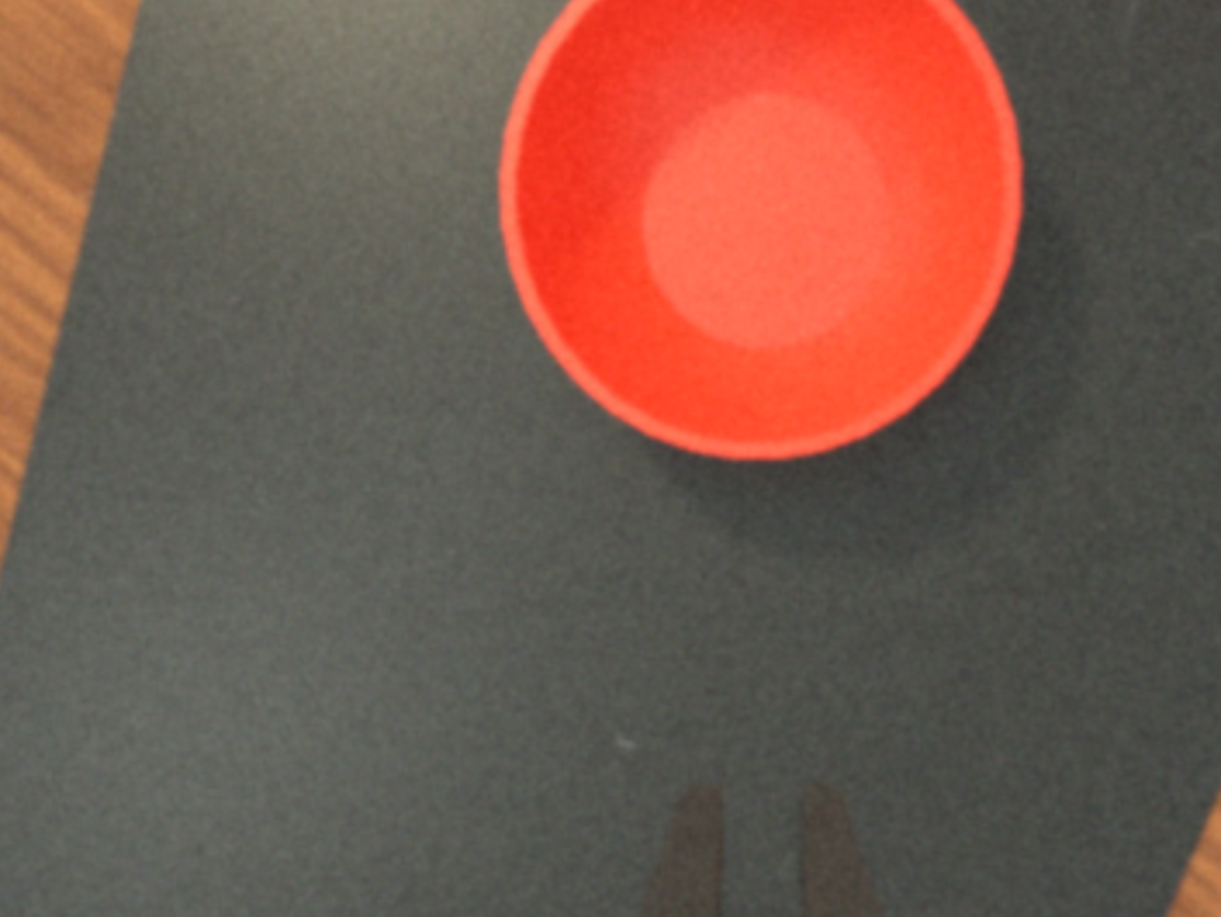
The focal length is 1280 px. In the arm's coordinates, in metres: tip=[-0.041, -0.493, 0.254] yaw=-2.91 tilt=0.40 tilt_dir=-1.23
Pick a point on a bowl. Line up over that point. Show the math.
Bowl: at (759, 188)
Spot straight below the gripper: (804, 561)
Gap right in the image ≈ -0.012 m
Gap up in the image ≈ 0.091 m
Image right, in the arm's axes = (cos(yaw), sin(yaw)) = (cos(-2.91), sin(-2.91)) = (-0.973, -0.230)
Image up, in the arm's axes = (-sin(yaw), cos(yaw)) = (0.230, -0.973)
Move = gap right × image right + gap up × image up = -0.012 × (-0.973, -0.230) + 0.091 × (0.230, -0.973) = (0.033, -0.086) m
New position = tip + move = (-0.041, -0.493) + (0.033, -0.086) = (-0.008, -0.579) m
Length of the move = √(0.033² + (-0.086)²) = 0.092 m
Lined up to begin with (within 0.02 m)? 0.092 ≥ 0.02, so no
